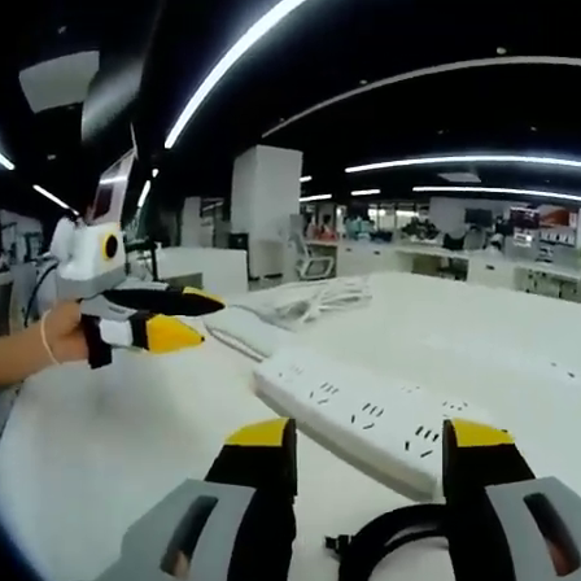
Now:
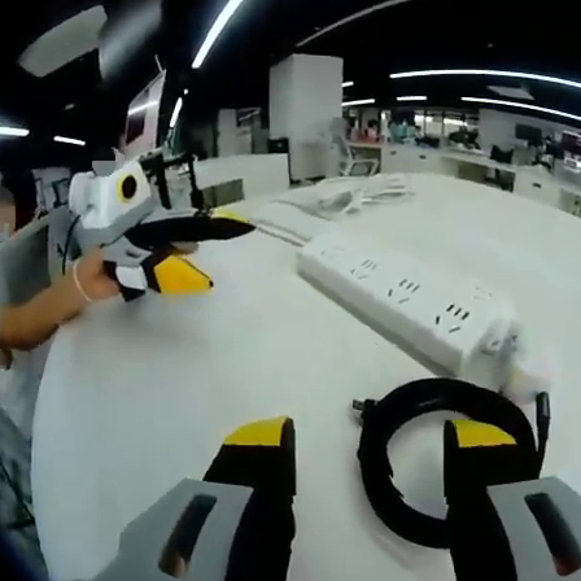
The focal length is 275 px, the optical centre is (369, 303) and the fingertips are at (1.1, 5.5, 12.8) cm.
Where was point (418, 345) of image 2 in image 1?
[389, 473]
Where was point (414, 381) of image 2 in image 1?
[388, 512]
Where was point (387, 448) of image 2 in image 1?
out of view
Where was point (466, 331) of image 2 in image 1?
[439, 454]
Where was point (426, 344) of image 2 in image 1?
[397, 471]
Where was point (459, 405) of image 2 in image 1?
[441, 534]
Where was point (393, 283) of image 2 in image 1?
[356, 408]
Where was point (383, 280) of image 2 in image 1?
[344, 405]
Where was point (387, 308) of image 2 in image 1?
[351, 434]
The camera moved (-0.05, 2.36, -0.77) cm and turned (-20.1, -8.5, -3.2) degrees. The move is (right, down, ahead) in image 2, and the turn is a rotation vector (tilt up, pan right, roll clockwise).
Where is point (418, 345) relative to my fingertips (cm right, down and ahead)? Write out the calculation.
In image 1: (389, 473)
Lens distortion: too large to triangulate
Depth by eye: about 19.1 cm
Right of the camera = (x - centre x) * depth / focal length = (418 - 369) * 19.1 / 275 = 3.4 cm
Down from the camera = (y - centre y) * depth / focal length = (345 - 303) * 19.1 / 275 = 2.9 cm
From the fingertips = (right, down, depth) - fingertips = (3.4, 2.9, 19.1) - (1.1, 5.5, 12.8) = (2.3, -2.6, 6.3) cm
Between the fingers? no
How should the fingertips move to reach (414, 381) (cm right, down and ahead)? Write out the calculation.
In image 1: (388, 512)
Lens distortion: too large to triangulate
Depth by eye: about 15.5 cm
Right of the camera: about 2.6 cm
Down from the camera: about 4.6 cm
From the fingertips = (right, down, depth) - fingertips = (2.6, 4.6, 15.5) - (1.1, 5.5, 12.8) = (1.5, -0.9, 2.7) cm
Between the fingers? no
